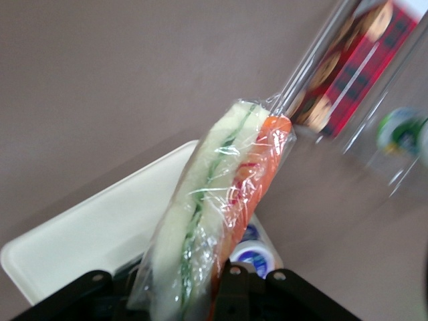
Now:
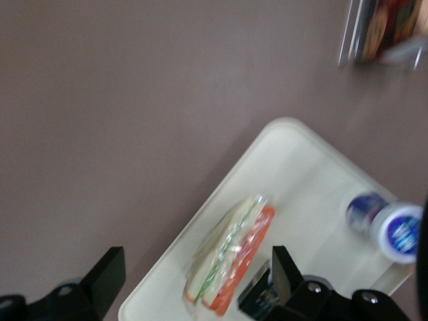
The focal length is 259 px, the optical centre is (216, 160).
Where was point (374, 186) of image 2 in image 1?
[254, 220]
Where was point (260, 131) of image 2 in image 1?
[184, 142]
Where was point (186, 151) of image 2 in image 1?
[116, 133]
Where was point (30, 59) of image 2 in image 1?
out of view
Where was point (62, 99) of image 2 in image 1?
[13, 37]
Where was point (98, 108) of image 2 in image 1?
[48, 61]
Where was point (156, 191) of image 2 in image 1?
[76, 157]
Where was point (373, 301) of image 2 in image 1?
on the gripper
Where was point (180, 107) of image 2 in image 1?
[124, 93]
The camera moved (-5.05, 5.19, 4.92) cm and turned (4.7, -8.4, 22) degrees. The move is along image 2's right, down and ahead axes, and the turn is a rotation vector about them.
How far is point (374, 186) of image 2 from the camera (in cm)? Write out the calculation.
In image 1: (254, 220)
Lens distortion: small
Without the rotation = (254, 220) rotated by (-4.7, 8.4, -22) degrees = (320, 218)
Shift in x = 320 - 374 = -54 px
Pixels from centre = 320 - 216 = 104 px
Depth = (focal length * move right - pixels from centre * move ahead) / shift = (259 * (-5.05) - 104 * 4.92) / (-54) = (-1307.95 - 511.68) / (-54) = -1819.63 / (-54) = 33.7 cm
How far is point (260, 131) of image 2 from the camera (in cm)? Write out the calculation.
In image 1: (184, 142)
Lens distortion: small
Without the rotation = (184, 142) rotated by (-4.7, 8.4, -22) degrees = (221, 169)
Shift in x = 221 - 260 = -39 px
Pixels from centre = 221 - 216 = 5 px
Depth = (focal length * move right - pixels from centre * move ahead) / shift = (259 * (-5.05) - 5 * 4.92) / (-39) = (-1307.95 - 24.6) / (-39) = -1332.55 / (-39) = 34.2 cm
